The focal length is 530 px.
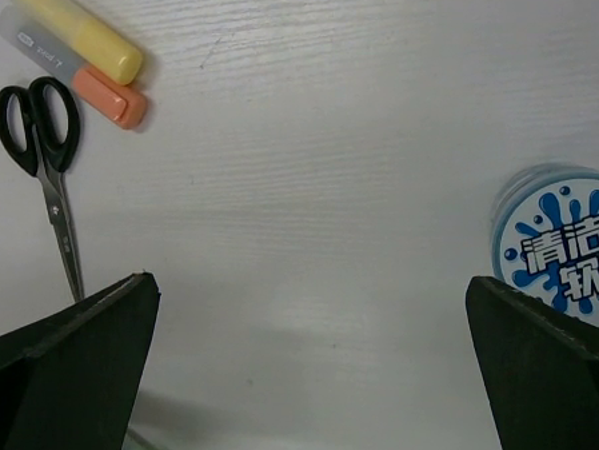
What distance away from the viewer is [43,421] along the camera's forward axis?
0.296 feet

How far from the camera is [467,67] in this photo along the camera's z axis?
0.26 m

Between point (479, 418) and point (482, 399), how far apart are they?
1.1 centimetres

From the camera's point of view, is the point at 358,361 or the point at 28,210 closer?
the point at 358,361

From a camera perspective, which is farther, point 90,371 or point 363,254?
point 363,254

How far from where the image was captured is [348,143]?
288 mm

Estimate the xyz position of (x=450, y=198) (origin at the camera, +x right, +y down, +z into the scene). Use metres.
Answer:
(0.079, -0.014, 0.275)

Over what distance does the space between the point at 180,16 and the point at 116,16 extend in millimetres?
45

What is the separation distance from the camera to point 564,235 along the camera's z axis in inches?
7.75

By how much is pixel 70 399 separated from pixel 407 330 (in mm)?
222

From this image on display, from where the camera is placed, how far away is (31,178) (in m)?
0.36

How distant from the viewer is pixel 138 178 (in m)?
0.34

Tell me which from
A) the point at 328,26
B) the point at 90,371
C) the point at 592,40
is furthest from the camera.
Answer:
the point at 328,26

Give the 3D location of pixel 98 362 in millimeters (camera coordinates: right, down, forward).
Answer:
(-43, 29, 112)

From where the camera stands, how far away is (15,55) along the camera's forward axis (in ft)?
1.16

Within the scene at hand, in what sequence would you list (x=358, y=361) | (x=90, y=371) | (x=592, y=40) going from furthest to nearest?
(x=358, y=361) > (x=592, y=40) > (x=90, y=371)

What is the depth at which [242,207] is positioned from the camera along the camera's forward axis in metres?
0.32

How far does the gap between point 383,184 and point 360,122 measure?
36mm

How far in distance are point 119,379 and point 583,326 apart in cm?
10.1

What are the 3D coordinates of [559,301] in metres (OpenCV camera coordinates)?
(0.101, 0.029, 0.201)

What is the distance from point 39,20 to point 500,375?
338 mm

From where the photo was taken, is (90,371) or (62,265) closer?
(90,371)

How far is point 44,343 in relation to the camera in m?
0.09
